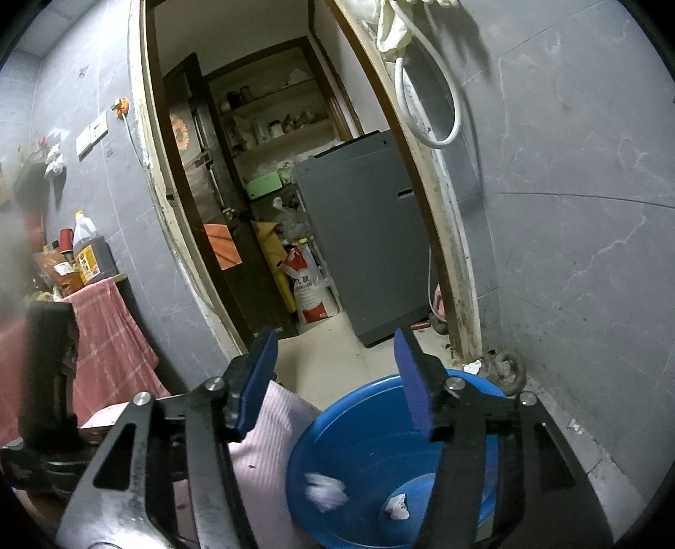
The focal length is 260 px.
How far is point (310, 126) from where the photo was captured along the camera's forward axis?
1.750 metres

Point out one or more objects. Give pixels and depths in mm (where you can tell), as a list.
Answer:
- blurred white crumpled wrapper [324,490]
- red-and-white sack [310,287]: 1608 mm
- grey appliance [363,237]: 1023 mm

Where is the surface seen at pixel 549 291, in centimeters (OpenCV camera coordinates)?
(51.9, 5.5, 45.6)

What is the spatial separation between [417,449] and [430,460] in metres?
0.050

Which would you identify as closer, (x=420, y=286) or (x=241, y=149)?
(x=420, y=286)

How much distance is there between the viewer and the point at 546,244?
0.430 metres

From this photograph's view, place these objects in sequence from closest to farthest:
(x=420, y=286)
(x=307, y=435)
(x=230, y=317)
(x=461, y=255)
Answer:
(x=307, y=435), (x=461, y=255), (x=230, y=317), (x=420, y=286)

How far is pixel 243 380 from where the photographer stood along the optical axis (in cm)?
7.8

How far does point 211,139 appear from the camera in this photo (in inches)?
50.63

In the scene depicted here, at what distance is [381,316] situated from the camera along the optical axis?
3.664 feet

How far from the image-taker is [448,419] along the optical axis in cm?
6.1

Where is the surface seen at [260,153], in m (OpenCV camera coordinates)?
(-0.543, -0.862, 1.763)

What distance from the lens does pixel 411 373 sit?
89 mm

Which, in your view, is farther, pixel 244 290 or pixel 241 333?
pixel 244 290

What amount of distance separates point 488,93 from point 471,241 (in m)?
0.411

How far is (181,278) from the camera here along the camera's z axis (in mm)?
640

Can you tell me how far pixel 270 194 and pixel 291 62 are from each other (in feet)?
3.834

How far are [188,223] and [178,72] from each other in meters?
1.417
